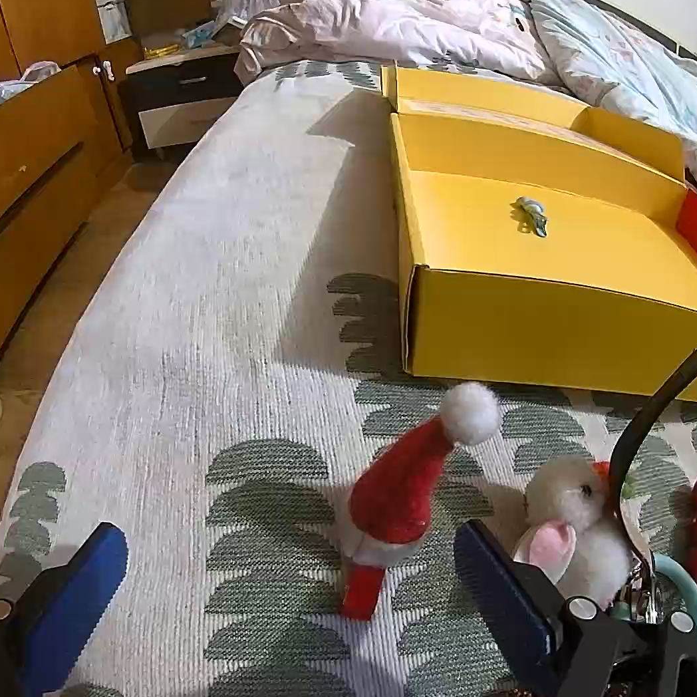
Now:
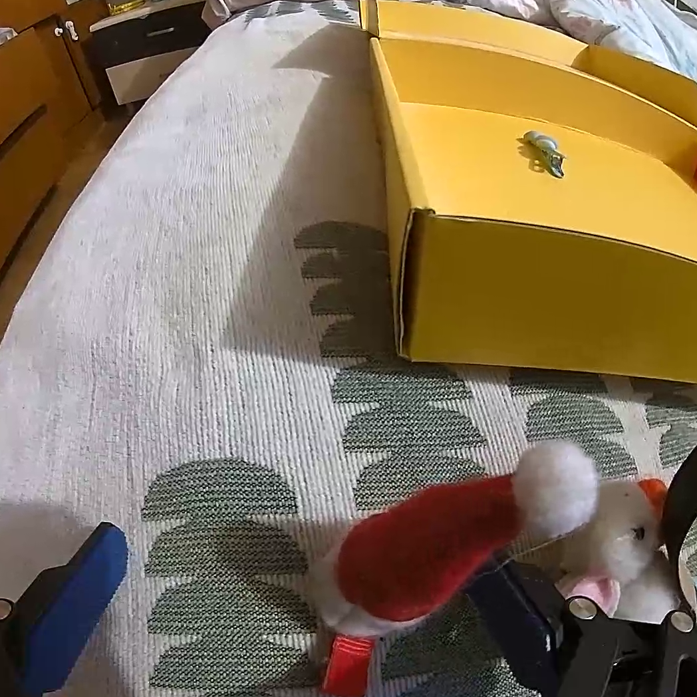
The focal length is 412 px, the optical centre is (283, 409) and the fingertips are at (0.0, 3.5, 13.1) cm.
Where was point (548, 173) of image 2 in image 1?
[533, 233]
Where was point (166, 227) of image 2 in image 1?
[224, 269]
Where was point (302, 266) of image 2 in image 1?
[333, 306]
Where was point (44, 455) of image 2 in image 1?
[115, 439]
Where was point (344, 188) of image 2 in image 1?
[368, 244]
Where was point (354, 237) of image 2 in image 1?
[374, 286]
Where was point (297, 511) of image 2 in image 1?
[328, 477]
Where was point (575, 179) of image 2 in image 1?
[557, 237]
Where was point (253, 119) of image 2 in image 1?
[291, 182]
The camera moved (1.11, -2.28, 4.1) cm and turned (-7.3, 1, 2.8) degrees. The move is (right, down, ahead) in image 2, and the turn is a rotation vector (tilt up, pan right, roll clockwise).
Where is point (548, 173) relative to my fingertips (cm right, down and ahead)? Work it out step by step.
In image 1: (533, 233)
Lens distortion: too large to triangulate
Depth ≈ 16.8 cm
Right of the camera ≈ 15.0 cm
Down from the camera ≈ -13.3 cm
From the fingertips = (right, down, depth) - fingertips = (15.0, -13.3, 16.8) - (0.0, 3.5, 13.1) = (15.0, -16.8, 3.7) cm
Would closing now pinch that exact spot? no
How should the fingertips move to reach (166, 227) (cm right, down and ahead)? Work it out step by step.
In image 1: (224, 269)
Lens distortion: too large to triangulate
Depth ≈ 17.2 cm
Right of the camera ≈ -5.4 cm
Down from the camera ≈ -8.4 cm
From the fingertips = (right, down, depth) - fingertips = (-5.4, -8.4, 17.2) - (0.0, 3.5, 13.1) = (-5.4, -11.9, 4.1) cm
Would closing now pinch that exact spot? no
